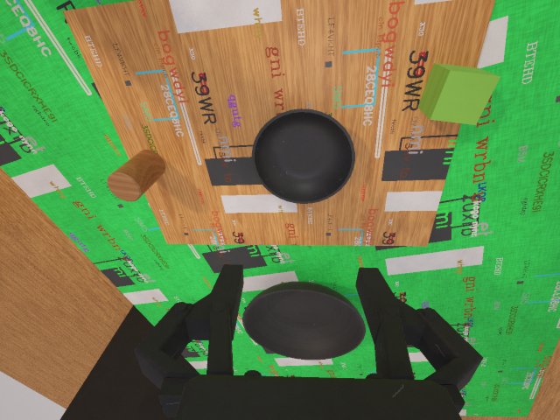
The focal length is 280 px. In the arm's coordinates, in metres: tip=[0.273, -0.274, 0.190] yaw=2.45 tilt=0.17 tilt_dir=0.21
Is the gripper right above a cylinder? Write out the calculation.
Cylinder: pixel (136, 175)
Where the gripper would land: (311, 137)
Error right in the image ≈ -0.176 m
Error up in the image ≈ -0.032 m
Image right, in the arm's axes = (cos(yaw), sin(yaw)) = (cos(2.45), sin(2.45)) = (-0.770, 0.638)
Image up, in the arm's axes = (-sin(yaw), cos(yaw)) = (-0.638, -0.770)
Move = error right × image right + error up × image up = -0.176 × (-0.770, 0.638) + (-0.032) × (-0.638, -0.770) = (0.156, -0.088) m
Target = tip + move = (0.273, -0.274) + (0.156, -0.088) = (0.429, -0.362) m
Distance to move = √(0.156² + (-0.088)²) = 0.179 m
Lined up (within 0.02 m)? 0.179 ≥ 0.02, so no
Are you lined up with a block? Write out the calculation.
Block: pixel (457, 94)
Where the gripper would land: (311, 137)
Error right in the image ≈ 0.112 m
Error up in the image ≈ 0.055 m
Image right, in the arm's axes = (cos(yaw), sin(yaw)) = (cos(2.45), sin(2.45)) = (-0.770, 0.638)
Image up, in the arm's axes = (-sin(yaw), cos(yaw)) = (-0.638, -0.770)
Move = error right × image right + error up × image up = 0.112 × (-0.770, 0.638) + 0.055 × (-0.638, -0.770) = (-0.121, 0.029) m
Target = tip + move = (0.273, -0.274) + (-0.121, 0.029) = (0.152, -0.245) m
Distance to move = √((-0.121)² + 0.029²) = 0.124 m
Lined up (within 0.02 m)? 0.124 ≥ 0.02, so no
